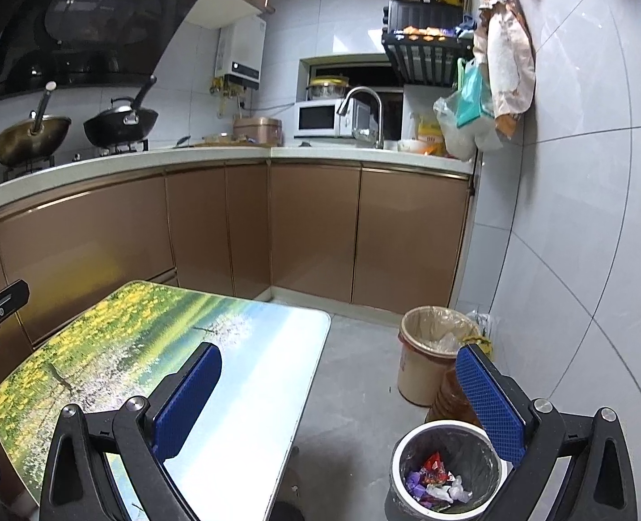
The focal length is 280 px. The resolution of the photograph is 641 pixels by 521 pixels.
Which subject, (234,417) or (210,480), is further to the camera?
(234,417)

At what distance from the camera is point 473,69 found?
2.222ft

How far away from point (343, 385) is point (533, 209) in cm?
86.5

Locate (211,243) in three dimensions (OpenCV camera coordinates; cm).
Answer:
(-42.2, -6.5, 101.2)

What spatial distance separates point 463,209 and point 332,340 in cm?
79.9

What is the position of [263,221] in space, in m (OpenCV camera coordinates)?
(-0.279, -0.189, 1.316)

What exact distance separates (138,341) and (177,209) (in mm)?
519

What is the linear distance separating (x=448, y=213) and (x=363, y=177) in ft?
1.24

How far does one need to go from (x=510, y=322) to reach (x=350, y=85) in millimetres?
1777

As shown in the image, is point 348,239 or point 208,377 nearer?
point 208,377

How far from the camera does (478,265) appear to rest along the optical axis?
2.846 feet

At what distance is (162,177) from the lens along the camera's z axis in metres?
0.73

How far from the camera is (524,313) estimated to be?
0.56 m

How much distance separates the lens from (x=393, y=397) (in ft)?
2.87

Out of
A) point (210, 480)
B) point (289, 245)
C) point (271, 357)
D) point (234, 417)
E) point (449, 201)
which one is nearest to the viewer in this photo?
point (210, 480)

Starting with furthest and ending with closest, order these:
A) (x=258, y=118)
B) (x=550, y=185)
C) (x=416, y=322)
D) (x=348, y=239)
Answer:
(x=258, y=118)
(x=348, y=239)
(x=416, y=322)
(x=550, y=185)

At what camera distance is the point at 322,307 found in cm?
140.7

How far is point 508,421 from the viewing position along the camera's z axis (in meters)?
0.06

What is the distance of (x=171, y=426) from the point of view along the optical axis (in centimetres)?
6.6

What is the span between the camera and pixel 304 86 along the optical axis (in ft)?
5.46

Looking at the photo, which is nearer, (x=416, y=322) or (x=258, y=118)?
(x=416, y=322)

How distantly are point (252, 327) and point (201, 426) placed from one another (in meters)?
0.24

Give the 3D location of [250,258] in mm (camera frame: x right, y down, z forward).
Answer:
(-331, -11, 1274)
